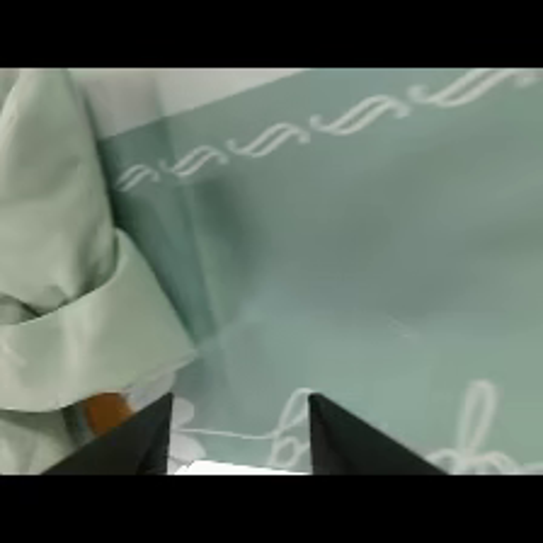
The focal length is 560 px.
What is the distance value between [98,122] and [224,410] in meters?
0.142

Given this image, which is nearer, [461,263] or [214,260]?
[461,263]

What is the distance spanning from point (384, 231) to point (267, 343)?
6.7 centimetres

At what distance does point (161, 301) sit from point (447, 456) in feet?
0.430

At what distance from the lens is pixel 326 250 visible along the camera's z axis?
0.203 m

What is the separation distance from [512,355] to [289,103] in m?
0.113

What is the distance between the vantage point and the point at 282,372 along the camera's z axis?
228 millimetres

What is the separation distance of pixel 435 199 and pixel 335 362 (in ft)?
0.230

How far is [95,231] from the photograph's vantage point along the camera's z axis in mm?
255

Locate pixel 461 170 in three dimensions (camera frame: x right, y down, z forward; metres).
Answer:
(0.070, -0.041, 0.172)

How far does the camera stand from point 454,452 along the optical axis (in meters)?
0.195

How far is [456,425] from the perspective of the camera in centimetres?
19.2

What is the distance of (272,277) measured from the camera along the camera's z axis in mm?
219

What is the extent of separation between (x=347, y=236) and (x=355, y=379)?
0.178ft

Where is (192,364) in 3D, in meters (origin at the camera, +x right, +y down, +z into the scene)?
(-0.020, 0.029, 0.254)

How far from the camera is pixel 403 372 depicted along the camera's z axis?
19.8 centimetres

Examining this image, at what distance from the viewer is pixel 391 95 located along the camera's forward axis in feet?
0.587

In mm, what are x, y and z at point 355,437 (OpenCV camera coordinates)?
(33, 38, 154)

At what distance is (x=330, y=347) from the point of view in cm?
21.2

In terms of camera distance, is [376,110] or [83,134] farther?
[83,134]
